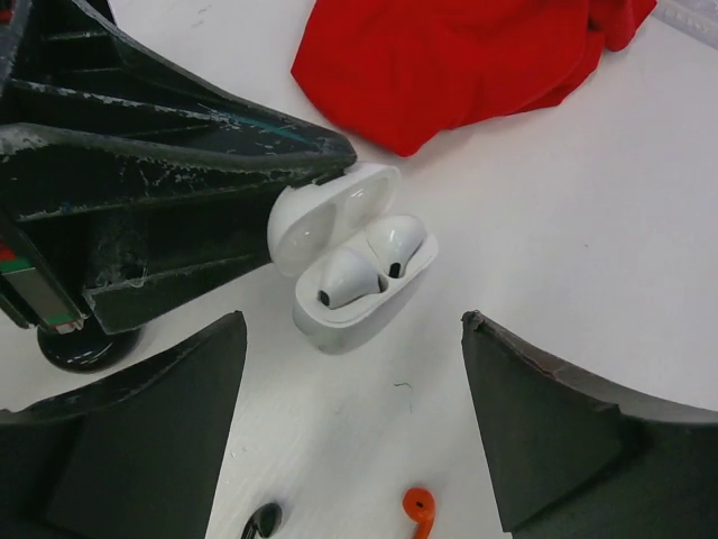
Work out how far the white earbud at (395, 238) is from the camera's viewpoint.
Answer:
The white earbud at (395, 238) sits about 10.7cm away.
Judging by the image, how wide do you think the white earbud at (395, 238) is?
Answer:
That'd be about 1.3cm.
